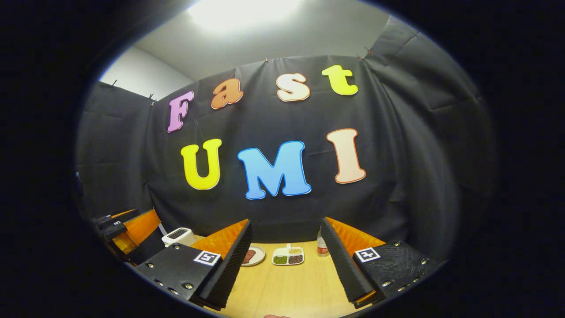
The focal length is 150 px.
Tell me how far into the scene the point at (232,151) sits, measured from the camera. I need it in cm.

Close to 76.7 centimetres.

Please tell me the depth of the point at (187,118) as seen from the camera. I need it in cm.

I'd estimate 80.4 centimetres.

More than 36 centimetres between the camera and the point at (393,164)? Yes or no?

yes

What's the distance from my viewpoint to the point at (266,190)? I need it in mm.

Roughly 745 millimetres.

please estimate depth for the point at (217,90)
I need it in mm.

It's 769 millimetres away.

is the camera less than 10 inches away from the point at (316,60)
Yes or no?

no

